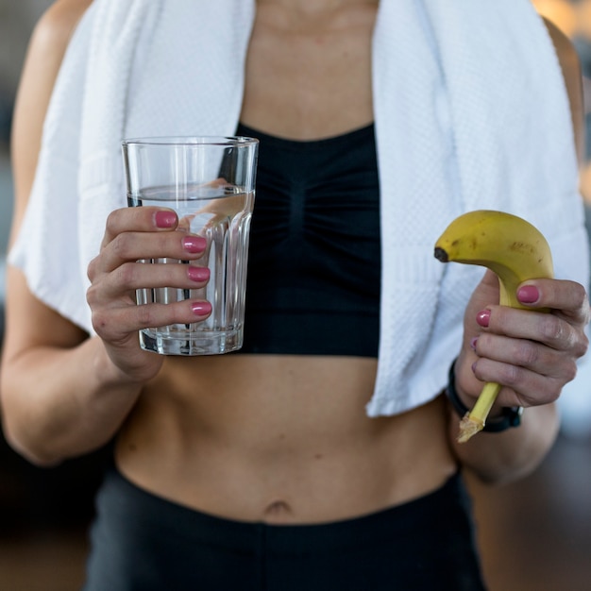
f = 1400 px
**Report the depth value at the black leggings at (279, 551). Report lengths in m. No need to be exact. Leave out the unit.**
1.10

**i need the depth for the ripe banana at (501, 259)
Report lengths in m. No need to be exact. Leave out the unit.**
0.89

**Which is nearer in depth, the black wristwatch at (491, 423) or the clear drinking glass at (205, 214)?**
clear drinking glass

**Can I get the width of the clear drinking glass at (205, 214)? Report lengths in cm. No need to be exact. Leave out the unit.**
8

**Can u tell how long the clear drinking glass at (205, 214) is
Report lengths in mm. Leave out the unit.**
144

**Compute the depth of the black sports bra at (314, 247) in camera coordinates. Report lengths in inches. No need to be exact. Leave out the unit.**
43

